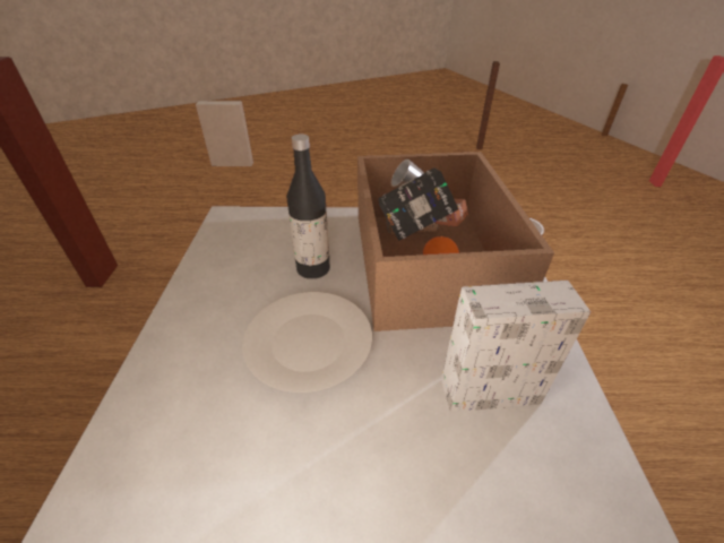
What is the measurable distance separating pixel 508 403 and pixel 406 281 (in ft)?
0.82

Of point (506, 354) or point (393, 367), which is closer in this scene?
point (506, 354)

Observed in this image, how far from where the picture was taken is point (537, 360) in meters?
0.56

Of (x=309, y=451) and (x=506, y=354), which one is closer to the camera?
(x=506, y=354)

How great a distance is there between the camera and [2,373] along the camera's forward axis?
4.651 ft

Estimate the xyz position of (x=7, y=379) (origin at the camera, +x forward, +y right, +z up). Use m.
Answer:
(1.400, -1.241, -0.378)

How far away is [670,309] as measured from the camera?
166.2 cm

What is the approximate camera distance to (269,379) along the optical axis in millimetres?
660

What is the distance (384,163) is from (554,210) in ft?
5.40

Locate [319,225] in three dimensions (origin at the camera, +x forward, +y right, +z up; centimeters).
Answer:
(79.4, -8.4, 9.1)

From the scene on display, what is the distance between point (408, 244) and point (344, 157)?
6.382 feet

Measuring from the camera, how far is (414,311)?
73.3 cm

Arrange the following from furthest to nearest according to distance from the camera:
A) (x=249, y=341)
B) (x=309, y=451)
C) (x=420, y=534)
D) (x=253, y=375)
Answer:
(x=249, y=341)
(x=253, y=375)
(x=309, y=451)
(x=420, y=534)

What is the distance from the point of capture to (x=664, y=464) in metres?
1.18

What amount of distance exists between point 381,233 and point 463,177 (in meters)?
0.25

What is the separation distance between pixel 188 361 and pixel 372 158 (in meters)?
0.59

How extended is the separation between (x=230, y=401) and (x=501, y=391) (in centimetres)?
42.8

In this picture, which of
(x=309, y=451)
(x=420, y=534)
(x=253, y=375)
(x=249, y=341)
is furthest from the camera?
(x=249, y=341)

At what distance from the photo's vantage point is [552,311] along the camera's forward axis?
0.50m

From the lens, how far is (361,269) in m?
0.90

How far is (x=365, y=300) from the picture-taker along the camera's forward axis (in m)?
0.82

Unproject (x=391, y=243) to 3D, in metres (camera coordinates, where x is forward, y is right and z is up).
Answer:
(0.967, 0.072, 0.067)

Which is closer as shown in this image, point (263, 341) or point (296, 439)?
point (296, 439)
